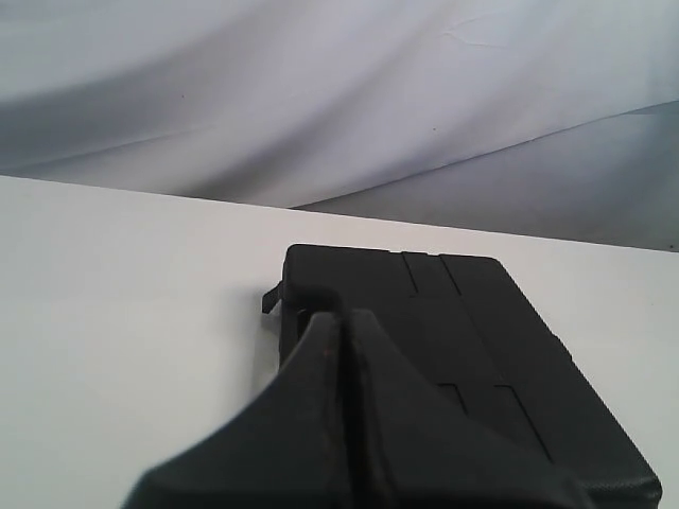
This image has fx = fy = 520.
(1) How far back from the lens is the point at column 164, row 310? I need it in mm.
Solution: 484 mm
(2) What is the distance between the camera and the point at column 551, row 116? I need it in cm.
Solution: 93.7 cm
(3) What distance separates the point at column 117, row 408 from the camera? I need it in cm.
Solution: 37.6 cm
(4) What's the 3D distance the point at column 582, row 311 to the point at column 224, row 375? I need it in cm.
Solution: 38.3 cm
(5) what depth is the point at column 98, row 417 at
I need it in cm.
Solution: 36.7 cm
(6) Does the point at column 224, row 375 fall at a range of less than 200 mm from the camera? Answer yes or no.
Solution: no
